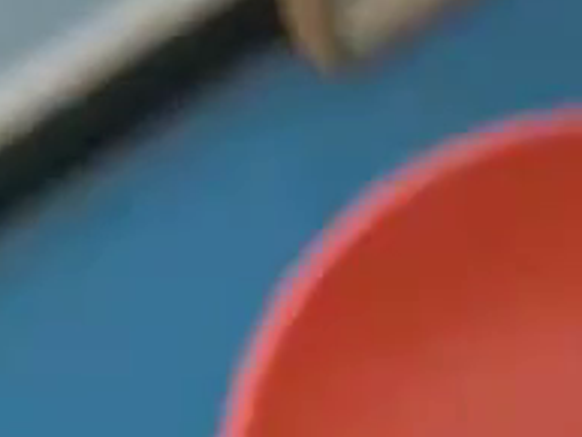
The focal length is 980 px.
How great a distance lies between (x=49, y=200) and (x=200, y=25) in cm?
7.7

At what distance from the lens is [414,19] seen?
345mm

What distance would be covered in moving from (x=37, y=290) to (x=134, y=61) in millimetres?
82

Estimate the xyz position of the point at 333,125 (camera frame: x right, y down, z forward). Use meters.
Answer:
(0.013, -0.030, 0.330)

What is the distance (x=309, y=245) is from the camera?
0.31 meters

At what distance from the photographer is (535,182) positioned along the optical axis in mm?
196

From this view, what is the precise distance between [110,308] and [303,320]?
5.54 inches

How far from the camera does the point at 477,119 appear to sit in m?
0.33

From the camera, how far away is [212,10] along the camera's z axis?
0.34 metres

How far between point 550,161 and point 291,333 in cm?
6.1

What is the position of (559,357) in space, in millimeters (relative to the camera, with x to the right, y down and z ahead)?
(61, 32, 223)

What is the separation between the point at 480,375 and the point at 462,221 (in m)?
0.04

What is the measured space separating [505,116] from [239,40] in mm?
92

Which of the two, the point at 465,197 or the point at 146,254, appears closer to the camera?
the point at 465,197

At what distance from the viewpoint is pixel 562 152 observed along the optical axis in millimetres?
192

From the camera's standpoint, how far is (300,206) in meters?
0.32

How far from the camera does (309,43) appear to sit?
331 millimetres

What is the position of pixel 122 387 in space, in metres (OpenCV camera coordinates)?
(-0.052, 0.051, 0.293)

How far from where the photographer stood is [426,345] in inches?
8.35
